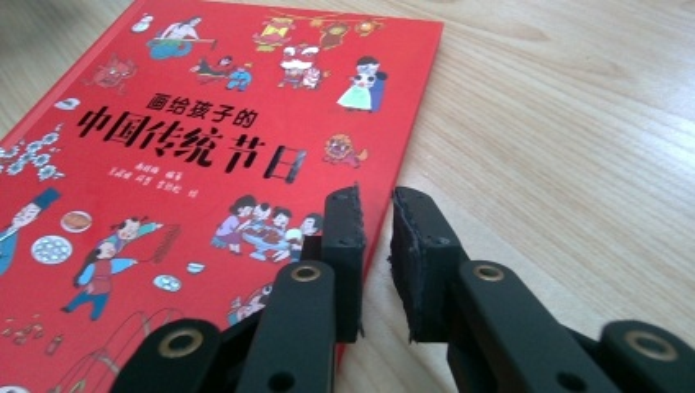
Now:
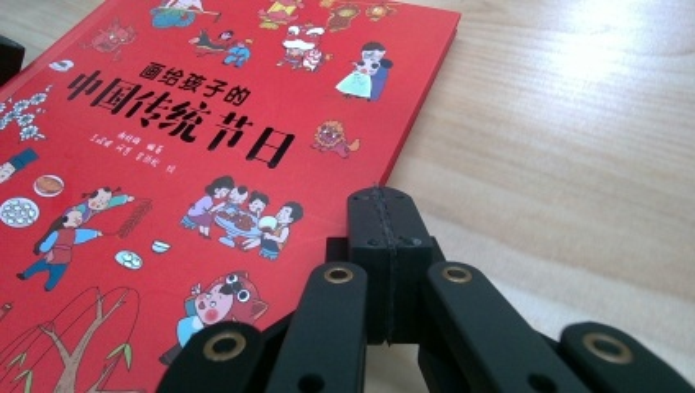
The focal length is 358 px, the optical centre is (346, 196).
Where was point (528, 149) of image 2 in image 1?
[600, 248]
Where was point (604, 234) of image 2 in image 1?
hidden
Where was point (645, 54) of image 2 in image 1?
out of view
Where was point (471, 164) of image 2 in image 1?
[530, 243]
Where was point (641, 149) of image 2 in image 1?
out of view
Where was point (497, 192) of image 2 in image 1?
[547, 282]
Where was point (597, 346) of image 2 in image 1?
on the gripper
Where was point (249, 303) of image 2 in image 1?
hidden
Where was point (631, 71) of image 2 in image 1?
out of view
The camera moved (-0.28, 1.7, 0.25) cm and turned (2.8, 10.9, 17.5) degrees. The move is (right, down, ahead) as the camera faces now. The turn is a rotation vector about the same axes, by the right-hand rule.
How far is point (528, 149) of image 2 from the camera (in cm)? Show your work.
Same point in image 1: (600, 248)
Lens distortion: small
Without the rotation = (600, 248) rotated by (-2.8, -10.9, -17.5) degrees = (516, 198)
Disparity in y = 198 - 149 = 49 px
Pixels from centre = 198 - 196 = 2 px
Depth = (focal length × move down - pixels from centre × move ahead) / disparity = (358 × 1.7 - 2 × 0.25) / 49 = (608.6 - 0.5) / 49 = 608.1 / 49 = 12.4 cm
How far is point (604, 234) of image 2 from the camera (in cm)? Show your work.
Same point in image 1: hidden, so can't triangulate
Depth by eye ≈ 10.6 cm
